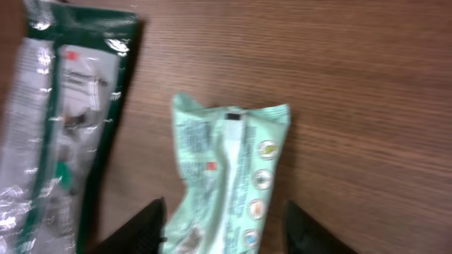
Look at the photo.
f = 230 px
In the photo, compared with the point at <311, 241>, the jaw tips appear higher.
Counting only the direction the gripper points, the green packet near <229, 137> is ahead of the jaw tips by 61 mm.
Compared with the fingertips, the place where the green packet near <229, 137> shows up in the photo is higher.
